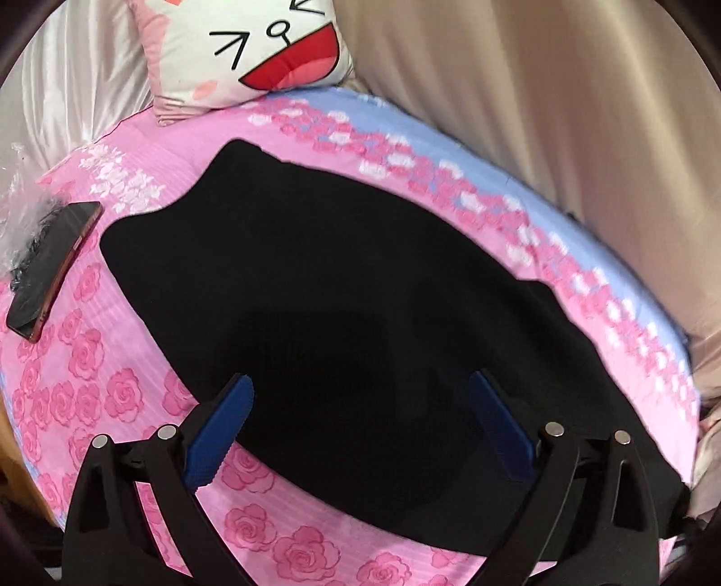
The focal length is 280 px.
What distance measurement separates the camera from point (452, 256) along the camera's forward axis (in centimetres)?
19.3

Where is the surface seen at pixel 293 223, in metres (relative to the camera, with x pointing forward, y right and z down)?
(0.184, -0.046, -0.048)

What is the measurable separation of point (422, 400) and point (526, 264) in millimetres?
210

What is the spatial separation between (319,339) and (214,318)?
0.06 m

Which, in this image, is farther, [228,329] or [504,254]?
[504,254]

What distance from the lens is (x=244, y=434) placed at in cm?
12.3

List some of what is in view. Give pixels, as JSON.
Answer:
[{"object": "clear plastic bag", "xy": [20, 199]}, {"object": "red case", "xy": [54, 266]}]

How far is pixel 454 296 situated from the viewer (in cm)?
18.1

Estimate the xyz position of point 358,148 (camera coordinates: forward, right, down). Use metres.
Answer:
(0.311, -0.002, -0.178)

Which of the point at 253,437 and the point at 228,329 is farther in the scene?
the point at 228,329

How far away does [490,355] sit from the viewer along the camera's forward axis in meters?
0.16

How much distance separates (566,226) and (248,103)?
1.802 ft

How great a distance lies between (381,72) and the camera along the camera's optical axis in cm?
35.7

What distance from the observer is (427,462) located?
127 mm

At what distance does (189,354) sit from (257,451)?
66 mm

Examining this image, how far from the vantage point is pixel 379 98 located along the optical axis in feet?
1.35

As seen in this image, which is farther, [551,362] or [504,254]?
[504,254]

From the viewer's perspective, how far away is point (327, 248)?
7.17 inches
